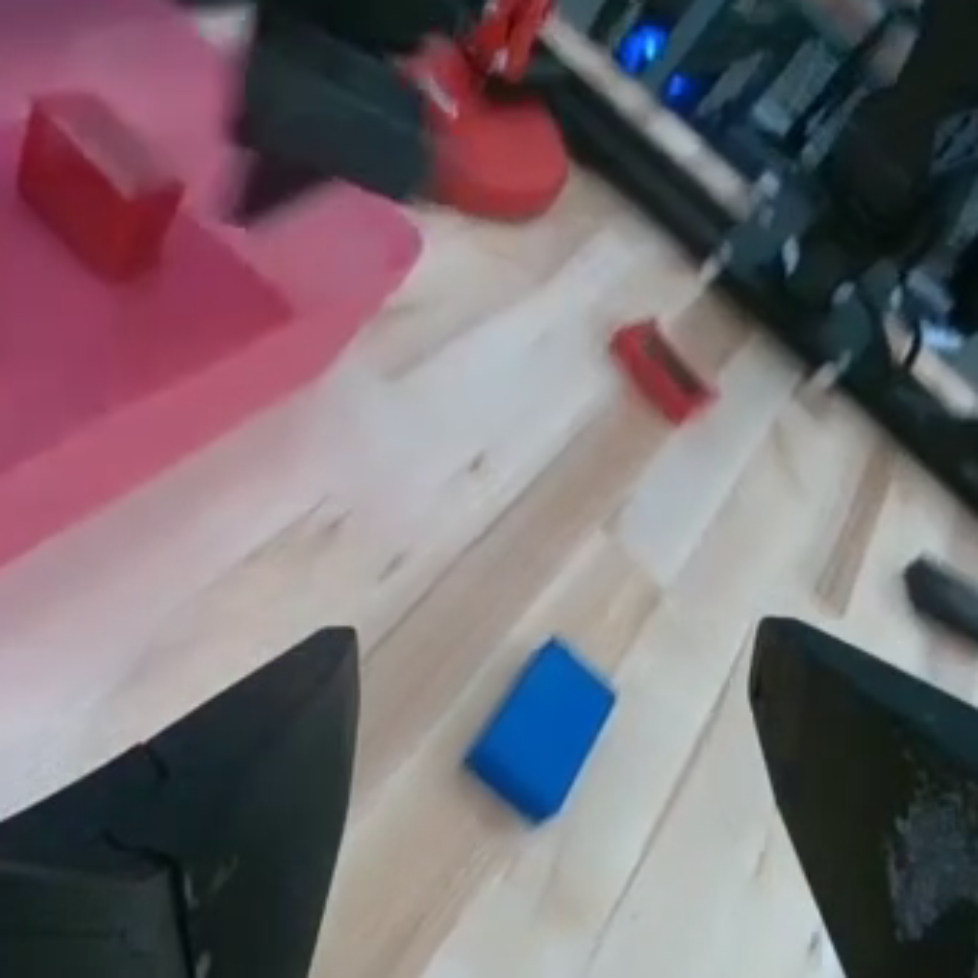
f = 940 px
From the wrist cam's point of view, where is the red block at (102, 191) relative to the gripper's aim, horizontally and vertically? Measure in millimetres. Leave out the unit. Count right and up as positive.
-156, +46
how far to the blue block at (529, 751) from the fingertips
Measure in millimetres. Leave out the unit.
226
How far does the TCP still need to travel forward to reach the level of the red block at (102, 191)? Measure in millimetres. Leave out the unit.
275
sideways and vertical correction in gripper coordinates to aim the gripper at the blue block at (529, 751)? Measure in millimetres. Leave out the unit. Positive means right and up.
+5, -137
